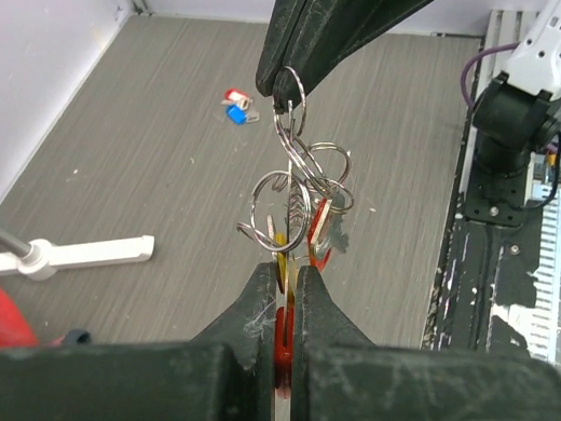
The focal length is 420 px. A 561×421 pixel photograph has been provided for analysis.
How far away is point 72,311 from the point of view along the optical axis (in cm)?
58.7

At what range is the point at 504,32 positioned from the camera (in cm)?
67.6

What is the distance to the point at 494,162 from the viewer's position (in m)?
0.531

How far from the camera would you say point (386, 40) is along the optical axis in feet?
2.404

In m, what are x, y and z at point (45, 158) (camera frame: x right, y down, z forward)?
(-0.413, -0.092, 0.750)

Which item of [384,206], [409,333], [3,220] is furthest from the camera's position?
[3,220]

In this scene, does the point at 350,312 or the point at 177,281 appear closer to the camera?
the point at 350,312

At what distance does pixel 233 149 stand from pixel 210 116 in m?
0.089

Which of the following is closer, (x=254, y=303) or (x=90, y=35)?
(x=254, y=303)

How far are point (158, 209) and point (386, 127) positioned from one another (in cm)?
36.8

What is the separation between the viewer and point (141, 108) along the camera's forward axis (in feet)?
2.511

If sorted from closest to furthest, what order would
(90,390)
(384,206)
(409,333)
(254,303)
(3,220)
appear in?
(90,390) < (254,303) < (409,333) < (384,206) < (3,220)

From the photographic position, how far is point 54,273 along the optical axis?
624mm

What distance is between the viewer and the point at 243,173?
2.128ft

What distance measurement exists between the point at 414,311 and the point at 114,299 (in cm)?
40.0

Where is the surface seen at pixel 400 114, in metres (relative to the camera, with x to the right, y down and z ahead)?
(0.184, -0.146, 0.646)

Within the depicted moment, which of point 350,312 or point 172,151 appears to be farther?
point 172,151

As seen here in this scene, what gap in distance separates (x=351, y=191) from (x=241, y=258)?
18.0 centimetres

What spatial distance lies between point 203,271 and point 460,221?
34.8 cm

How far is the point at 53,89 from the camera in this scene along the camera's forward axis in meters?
0.803

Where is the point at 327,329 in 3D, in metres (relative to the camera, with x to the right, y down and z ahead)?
(0.010, 0.025, 0.086)

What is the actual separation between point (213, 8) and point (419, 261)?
686 mm

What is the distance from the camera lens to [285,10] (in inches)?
4.95
